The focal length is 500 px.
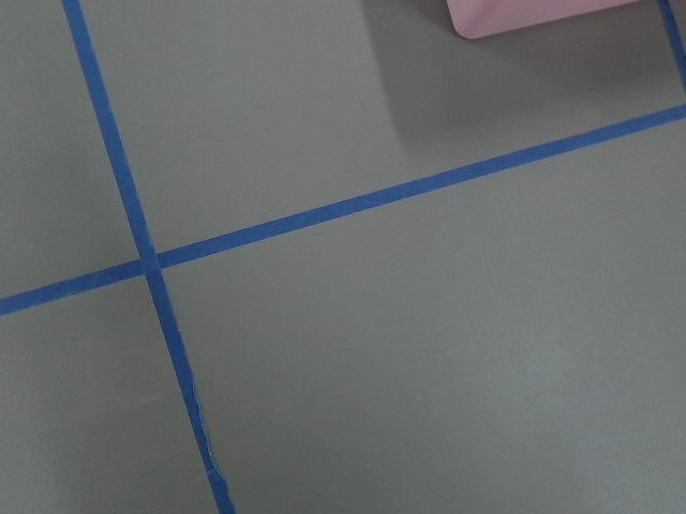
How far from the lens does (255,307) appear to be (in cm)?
32.3

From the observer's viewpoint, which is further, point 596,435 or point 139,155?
point 596,435

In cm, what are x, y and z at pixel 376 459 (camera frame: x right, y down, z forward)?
(2.2, 13.3, 33.2)

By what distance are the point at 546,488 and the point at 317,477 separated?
0.161m

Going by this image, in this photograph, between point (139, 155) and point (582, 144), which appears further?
point (582, 144)

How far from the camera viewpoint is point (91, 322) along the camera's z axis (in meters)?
0.310

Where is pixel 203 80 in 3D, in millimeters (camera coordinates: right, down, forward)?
(-90, -115, 320)

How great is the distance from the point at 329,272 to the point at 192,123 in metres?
0.130

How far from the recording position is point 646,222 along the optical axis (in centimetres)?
36.0

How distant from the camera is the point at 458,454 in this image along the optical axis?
34.0 centimetres

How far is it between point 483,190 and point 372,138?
85 mm

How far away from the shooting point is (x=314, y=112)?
1.079ft

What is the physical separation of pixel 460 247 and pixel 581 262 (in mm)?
90

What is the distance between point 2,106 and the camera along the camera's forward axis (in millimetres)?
304

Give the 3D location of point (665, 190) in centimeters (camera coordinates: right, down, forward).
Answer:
(23.4, -5.1, 36.2)

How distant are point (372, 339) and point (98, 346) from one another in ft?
0.569

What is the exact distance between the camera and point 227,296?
1.052ft

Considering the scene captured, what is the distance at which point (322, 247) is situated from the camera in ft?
1.079

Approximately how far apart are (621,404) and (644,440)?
0.108ft

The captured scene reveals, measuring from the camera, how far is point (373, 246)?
0.333 meters
